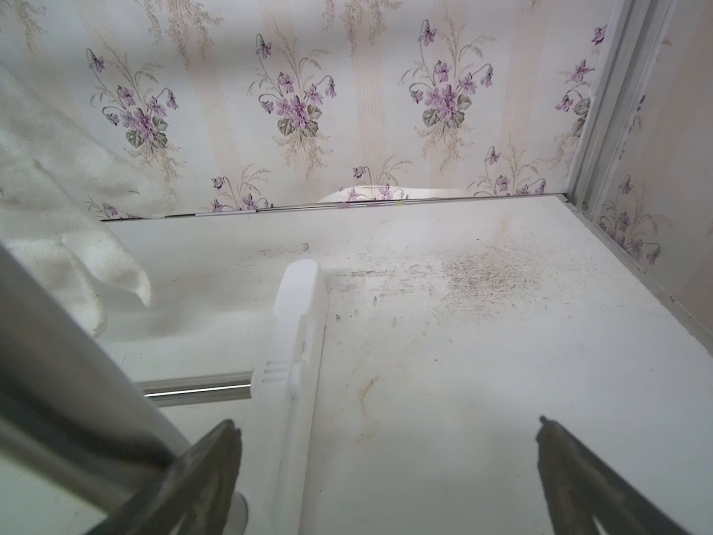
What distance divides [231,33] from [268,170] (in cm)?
17.9

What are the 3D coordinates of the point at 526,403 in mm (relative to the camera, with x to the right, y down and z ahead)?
(120, 88, 200)

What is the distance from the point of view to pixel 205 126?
0.499m

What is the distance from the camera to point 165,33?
1.440 ft

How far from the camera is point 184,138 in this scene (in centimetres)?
51.1

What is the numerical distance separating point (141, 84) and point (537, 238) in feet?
1.955

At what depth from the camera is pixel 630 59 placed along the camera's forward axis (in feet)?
1.128

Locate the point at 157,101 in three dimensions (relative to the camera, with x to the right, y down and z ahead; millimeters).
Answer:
(-302, -236, 487)

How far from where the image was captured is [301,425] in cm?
19.3

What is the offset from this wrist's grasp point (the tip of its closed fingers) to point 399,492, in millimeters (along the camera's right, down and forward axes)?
(17, 72, 79)

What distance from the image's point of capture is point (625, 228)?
372 mm

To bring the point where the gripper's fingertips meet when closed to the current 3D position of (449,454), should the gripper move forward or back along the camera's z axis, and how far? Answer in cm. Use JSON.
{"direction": "forward", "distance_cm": 8.9}

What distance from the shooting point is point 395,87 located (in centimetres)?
44.1

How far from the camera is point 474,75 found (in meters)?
0.416

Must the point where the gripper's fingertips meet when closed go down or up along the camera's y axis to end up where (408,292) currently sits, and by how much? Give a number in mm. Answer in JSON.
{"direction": "up", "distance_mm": 27}

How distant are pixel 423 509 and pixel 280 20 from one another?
0.523m

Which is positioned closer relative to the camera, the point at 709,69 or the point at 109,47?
the point at 709,69

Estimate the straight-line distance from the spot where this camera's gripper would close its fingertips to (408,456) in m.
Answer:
0.113

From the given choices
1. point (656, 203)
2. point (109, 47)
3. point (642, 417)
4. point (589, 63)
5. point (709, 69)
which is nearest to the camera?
point (642, 417)

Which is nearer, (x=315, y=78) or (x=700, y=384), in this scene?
(x=700, y=384)

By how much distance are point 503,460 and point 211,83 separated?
0.557 m

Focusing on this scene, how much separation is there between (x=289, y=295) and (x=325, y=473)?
122mm

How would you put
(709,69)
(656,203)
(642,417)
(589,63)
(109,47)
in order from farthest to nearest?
(109,47) > (589,63) > (656,203) > (709,69) > (642,417)

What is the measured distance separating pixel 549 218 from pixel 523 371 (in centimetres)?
24.4

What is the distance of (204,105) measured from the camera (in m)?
0.484

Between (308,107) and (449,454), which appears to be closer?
(449,454)

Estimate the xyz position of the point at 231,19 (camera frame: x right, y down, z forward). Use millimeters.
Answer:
(-167, -313, 422)
